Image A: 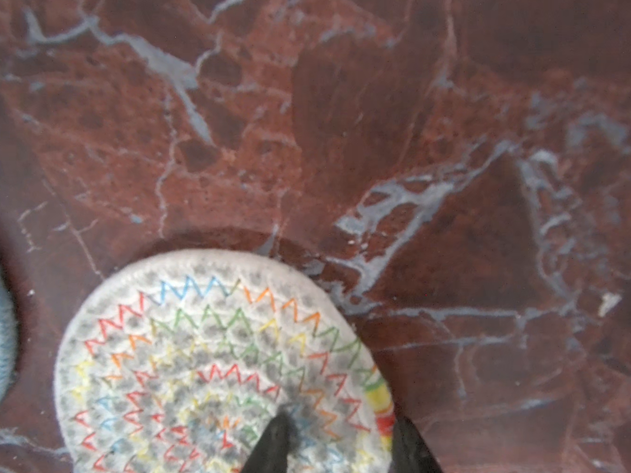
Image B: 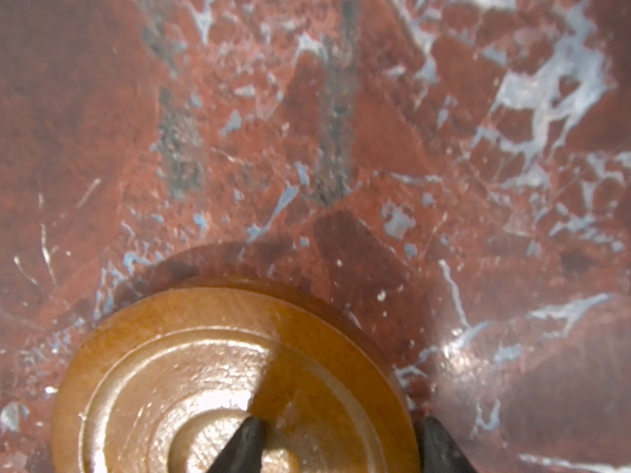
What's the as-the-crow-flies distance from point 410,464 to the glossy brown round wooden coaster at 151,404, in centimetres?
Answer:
around 7.4 cm
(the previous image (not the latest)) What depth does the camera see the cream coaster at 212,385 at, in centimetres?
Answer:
around 9.4 cm
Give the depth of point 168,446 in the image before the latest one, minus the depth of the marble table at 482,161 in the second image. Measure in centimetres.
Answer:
2.2 cm
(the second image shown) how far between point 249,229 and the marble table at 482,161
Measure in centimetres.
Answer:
around 6.4 cm
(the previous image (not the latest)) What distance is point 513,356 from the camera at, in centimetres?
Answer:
around 8.4 cm
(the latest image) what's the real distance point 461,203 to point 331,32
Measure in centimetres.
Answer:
around 5.2 cm
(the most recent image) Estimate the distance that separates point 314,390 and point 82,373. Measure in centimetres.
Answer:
around 6.5 cm
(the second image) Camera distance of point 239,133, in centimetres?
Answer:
around 8.6 cm
